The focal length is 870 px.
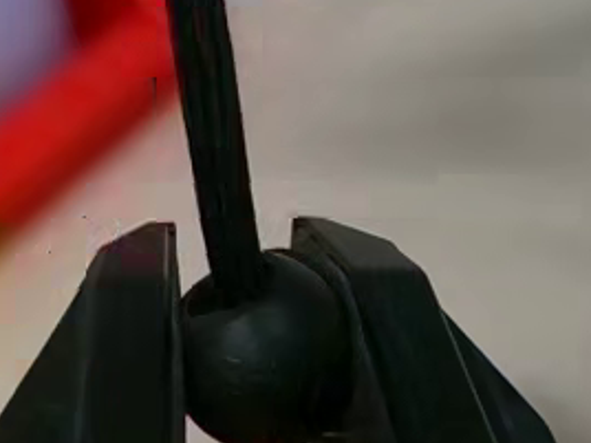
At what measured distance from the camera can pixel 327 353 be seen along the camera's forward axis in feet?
0.261

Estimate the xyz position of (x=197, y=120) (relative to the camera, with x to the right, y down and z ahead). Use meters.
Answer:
(-0.010, -0.010, 0.085)

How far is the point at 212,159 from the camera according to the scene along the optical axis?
0.278 feet

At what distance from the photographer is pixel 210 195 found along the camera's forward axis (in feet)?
0.278

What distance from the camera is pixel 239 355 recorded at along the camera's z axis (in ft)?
0.257

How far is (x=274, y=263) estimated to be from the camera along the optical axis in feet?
0.285

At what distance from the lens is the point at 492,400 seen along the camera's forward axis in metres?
0.073

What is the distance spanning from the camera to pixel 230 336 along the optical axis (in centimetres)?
7.9

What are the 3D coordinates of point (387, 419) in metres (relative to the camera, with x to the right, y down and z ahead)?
(0.007, 0.015, 0.069)

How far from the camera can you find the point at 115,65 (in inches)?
12.91

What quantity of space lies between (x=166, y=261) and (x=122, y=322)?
0.037ft

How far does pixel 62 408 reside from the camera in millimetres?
67

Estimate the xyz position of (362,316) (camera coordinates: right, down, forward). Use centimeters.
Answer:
(0.6, 0.8, 7.8)
